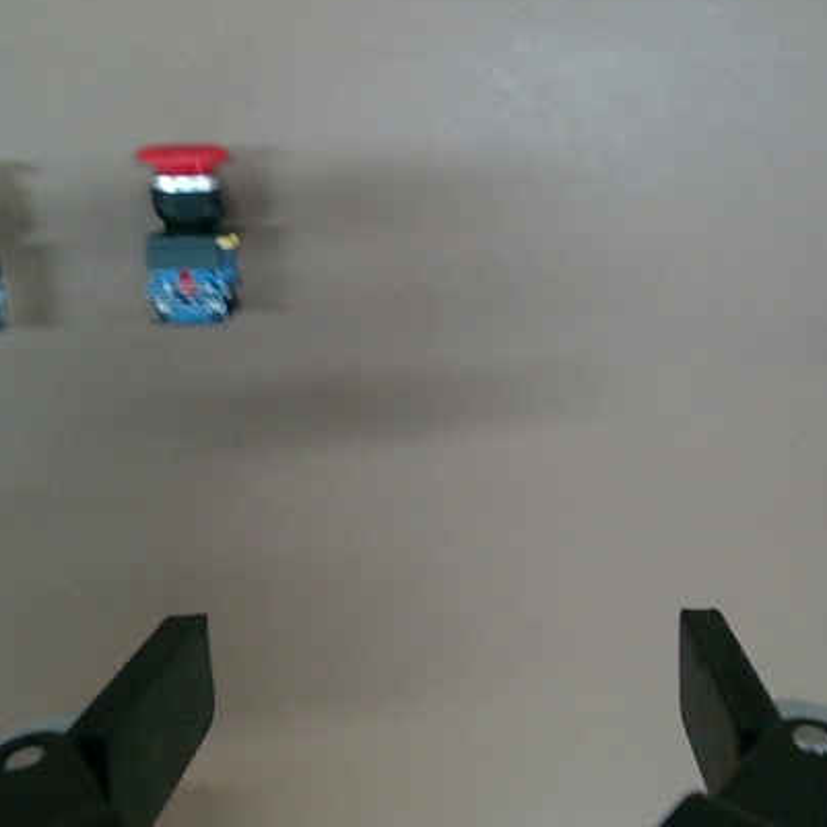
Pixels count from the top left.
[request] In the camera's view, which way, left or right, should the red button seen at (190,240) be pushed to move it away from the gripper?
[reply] Left.
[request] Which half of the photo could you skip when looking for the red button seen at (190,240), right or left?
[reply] Right.
